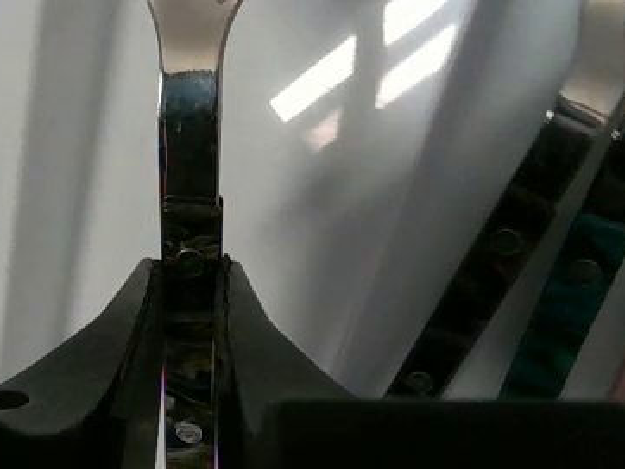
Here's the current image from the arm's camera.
For the spot at (x=197, y=152) and the spot at (x=78, y=406), how much farther from the camera is the first in mm? Roughly is fine.
approx. 54 mm
Which is nearer to the camera, would you say: the spot at (x=99, y=307) or the spot at (x=534, y=207)?
the spot at (x=534, y=207)
Find the distance between the spot at (x=318, y=75) and the spot at (x=99, y=307). Give it in mm. Roughly is fine.
approx. 113 mm
Along the viewing direction, how far away is the spot at (x=142, y=437) in mm? Roughly is fine.
approx. 96 mm
